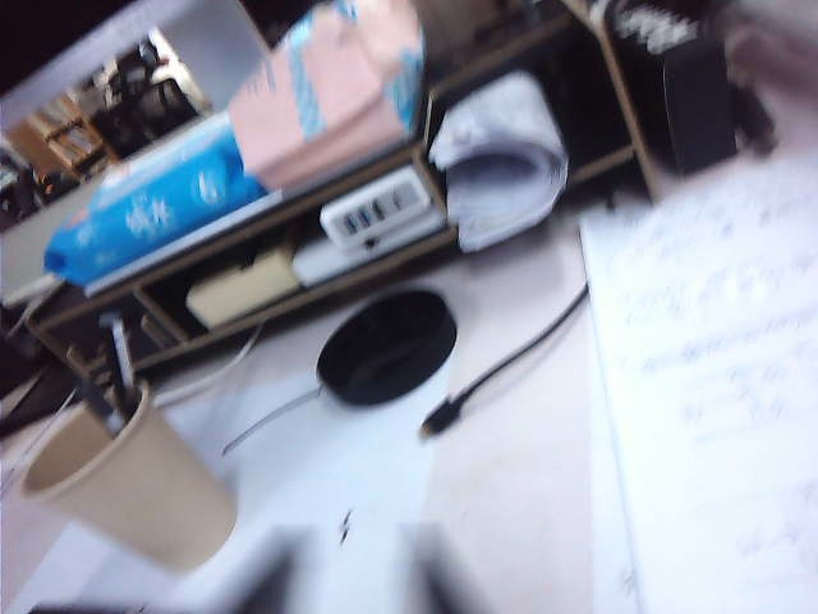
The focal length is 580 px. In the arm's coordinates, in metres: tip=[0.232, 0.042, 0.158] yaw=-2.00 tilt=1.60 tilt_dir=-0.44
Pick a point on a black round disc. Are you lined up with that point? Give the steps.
Black round disc: at (386, 346)
Spot straight below the gripper: below the picture
Gap right in the picture ≈ -0.084 m
Gap up in the picture ≈ 0.274 m
Picture right, in the arm's axes = (cos(yaw), sin(yaw)) = (cos(-2.00), sin(-2.00)) = (-0.416, -0.909)
Picture up, in the arm's axes = (-sin(yaw), cos(yaw)) = (0.909, -0.416)
Move = gap right × picture right + gap up × picture up = -0.084 × (-0.416, -0.909) + 0.274 × (0.909, -0.416) = (0.284, -0.038) m
Target = tip + move = (0.232, 0.042) + (0.284, -0.038) = (0.516, 0.004) m
Length of the move = √(0.284² + (-0.038)²) = 0.287 m
Lined up (within 0.02 m)? 0.287 ≥ 0.02, so no
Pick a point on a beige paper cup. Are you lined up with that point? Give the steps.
Beige paper cup: at (128, 488)
Spot straight below the gripper: below the picture
Gap right in the picture ≈ -0.187 m
Gap up in the picture ≈ 0.139 m
Picture right, in the arm's axes = (cos(yaw), sin(yaw)) = (cos(-2.00), sin(-2.00)) = (-0.416, -0.909)
Picture up, in the arm's axes = (-sin(yaw), cos(yaw)) = (0.909, -0.416)
Move = gap right × picture right + gap up × picture up = -0.187 × (-0.416, -0.909) + 0.139 × (0.909, -0.416) = (0.204, 0.112) m
Target = tip + move = (0.232, 0.042) + (0.204, 0.112) = (0.436, 0.154) m
Length of the move = √(0.204² + 0.112²) = 0.233 m
Lined up (within 0.02 m)? 0.233 ≥ 0.02, so no
